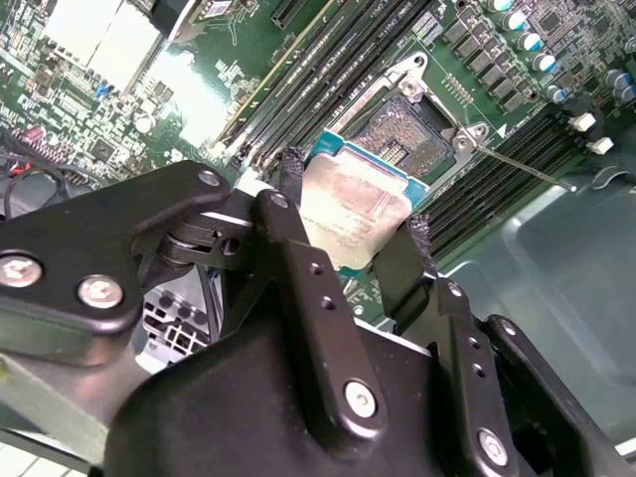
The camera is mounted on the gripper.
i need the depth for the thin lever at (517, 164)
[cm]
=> about 23.8 cm
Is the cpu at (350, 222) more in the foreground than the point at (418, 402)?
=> no
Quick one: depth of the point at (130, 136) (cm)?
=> about 23.2 cm
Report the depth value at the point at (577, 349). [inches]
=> about 7.1 in
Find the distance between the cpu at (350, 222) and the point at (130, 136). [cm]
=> about 15.7 cm
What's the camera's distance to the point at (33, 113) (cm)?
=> about 22.5 cm
